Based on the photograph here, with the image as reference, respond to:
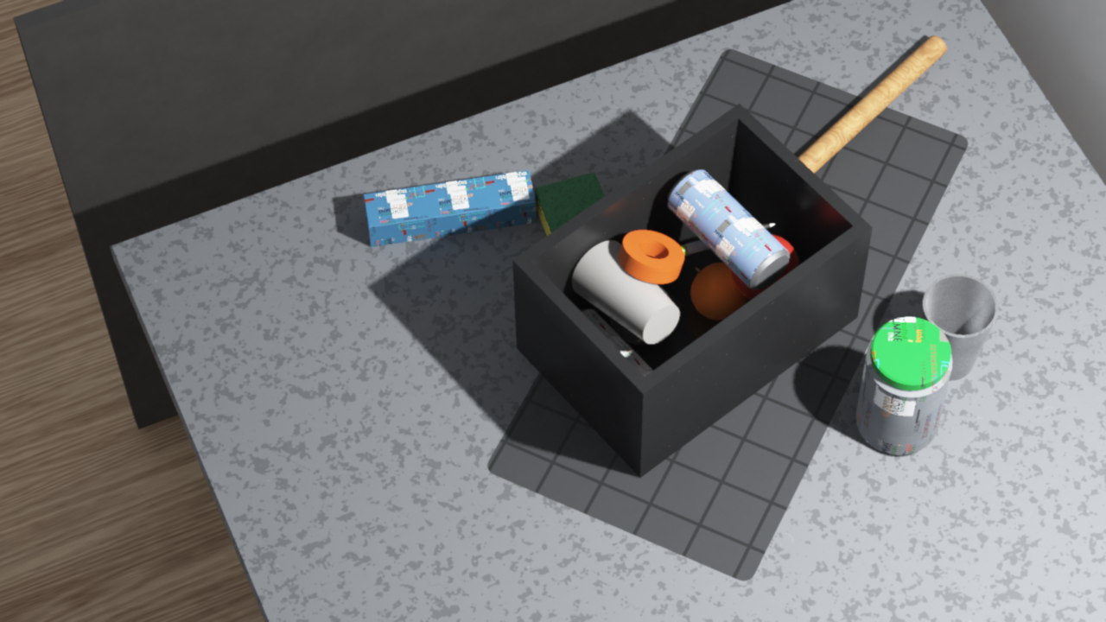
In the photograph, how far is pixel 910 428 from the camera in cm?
258.6

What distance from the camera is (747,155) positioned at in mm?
2686

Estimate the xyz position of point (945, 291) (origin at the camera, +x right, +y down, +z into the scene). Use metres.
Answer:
(0.401, -0.020, 2.644)

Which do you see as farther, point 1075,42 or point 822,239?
point 1075,42

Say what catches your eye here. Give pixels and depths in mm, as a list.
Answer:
- jar (904, 386): 2523 mm
- can (727, 229): 2592 mm

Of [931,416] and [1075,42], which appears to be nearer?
[931,416]

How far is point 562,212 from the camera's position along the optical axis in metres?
2.760

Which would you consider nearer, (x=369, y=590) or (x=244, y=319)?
(x=369, y=590)

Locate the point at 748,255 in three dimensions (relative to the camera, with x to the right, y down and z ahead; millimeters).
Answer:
(195, -55, 2578)

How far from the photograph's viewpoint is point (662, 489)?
262.0 cm

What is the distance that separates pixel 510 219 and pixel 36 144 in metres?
1.224

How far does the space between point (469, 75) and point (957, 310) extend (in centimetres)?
78.4

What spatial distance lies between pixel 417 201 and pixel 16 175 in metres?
1.166

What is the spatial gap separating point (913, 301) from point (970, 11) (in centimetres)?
39.9

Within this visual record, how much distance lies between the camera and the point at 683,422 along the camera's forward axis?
8.542ft

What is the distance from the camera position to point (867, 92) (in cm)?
288.2

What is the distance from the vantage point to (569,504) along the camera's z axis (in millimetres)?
2612

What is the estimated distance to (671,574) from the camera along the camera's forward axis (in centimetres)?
257.0
